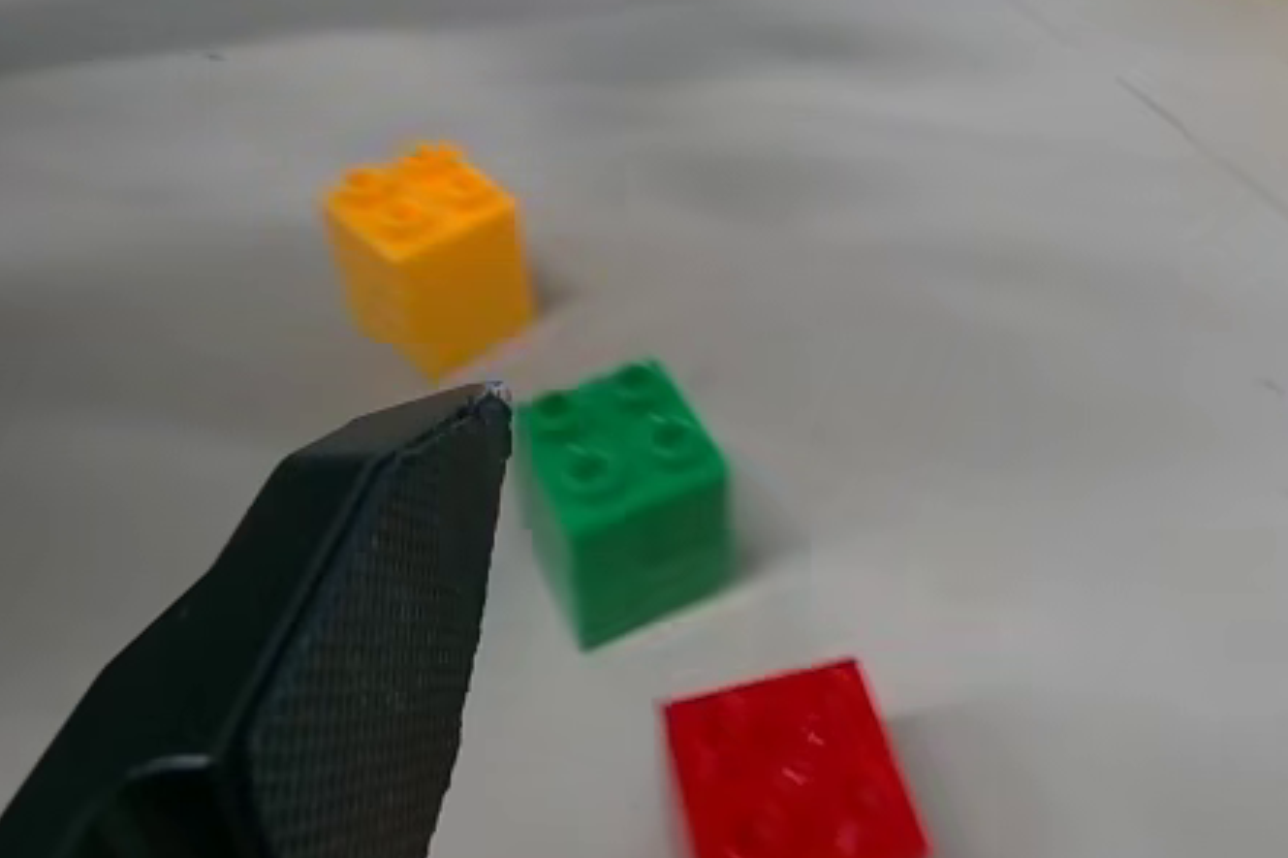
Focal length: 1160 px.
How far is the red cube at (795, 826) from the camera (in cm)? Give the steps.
Real size ≈ 3.1 cm
Opposite edges: (683, 854), (912, 797)
Apparent size = √((912 - 683)² + (854 - 797)²) = 236 px
Distance = focal length · real size / apparent size = 1160 · 3.1 / 236 = 15.2 cm
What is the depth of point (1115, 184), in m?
0.33
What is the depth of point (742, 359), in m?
0.26
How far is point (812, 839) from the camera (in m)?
0.15
